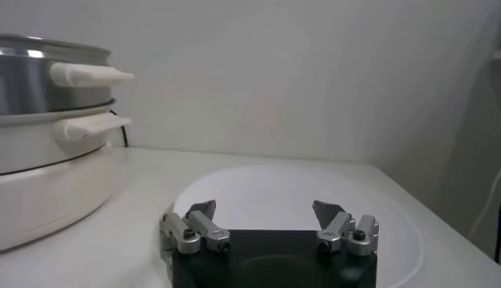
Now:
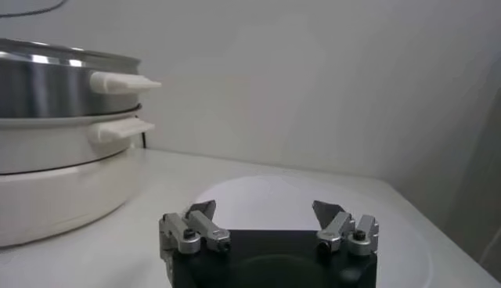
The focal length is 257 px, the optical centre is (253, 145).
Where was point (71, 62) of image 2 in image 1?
[30, 52]
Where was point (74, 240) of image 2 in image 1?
[48, 247]
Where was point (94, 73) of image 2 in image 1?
[54, 64]
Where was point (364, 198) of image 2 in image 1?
[352, 183]
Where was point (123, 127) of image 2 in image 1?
[94, 122]
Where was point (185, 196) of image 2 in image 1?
[169, 192]
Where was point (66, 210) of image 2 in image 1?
[35, 215]
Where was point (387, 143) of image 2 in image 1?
[372, 127]
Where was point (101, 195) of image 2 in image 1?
[75, 196]
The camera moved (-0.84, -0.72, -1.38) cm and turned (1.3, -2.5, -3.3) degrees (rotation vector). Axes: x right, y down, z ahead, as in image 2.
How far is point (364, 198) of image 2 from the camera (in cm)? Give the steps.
Match in image 1: (352, 183)
Lens distortion: small
Without the rotation = (352, 183) rotated by (-1.3, 2.5, 3.3) degrees = (363, 196)
Disparity in y = 196 - 198 = -2 px, too small to triangulate
Depth ~ 46.1 cm
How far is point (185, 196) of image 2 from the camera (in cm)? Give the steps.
Match in image 1: (169, 192)
Lens distortion: small
Without the rotation = (169, 192) rotated by (-1.3, 2.5, 3.3) degrees = (178, 193)
Disparity in x = 178 - 185 = -7 px, too small to triangulate
Depth ~ 45.1 cm
